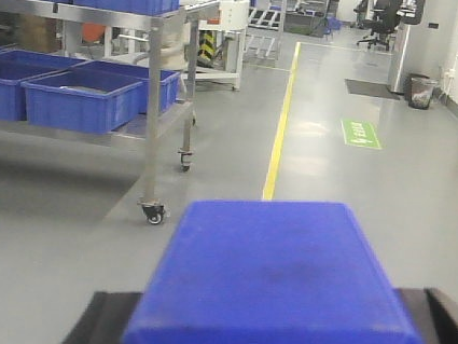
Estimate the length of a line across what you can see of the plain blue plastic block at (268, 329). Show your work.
True size ≈ 3.9 cm
Edges: (127, 329), (414, 329)
Apparent size = 414 − 127 = 287 px
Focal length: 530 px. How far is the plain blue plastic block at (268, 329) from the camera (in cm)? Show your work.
Distance from the camera = focal length × true size ÷ apparent size = 530 × 3.9 ÷ 287 = 7.2 cm
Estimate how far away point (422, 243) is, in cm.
250.0
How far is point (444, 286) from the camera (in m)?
2.184
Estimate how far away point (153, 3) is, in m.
1.891
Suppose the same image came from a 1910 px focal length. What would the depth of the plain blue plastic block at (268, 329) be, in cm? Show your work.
Distance from the camera = focal length × true size ÷ apparent size = 1910 × 3.9 ÷ 287 = 26.0 cm
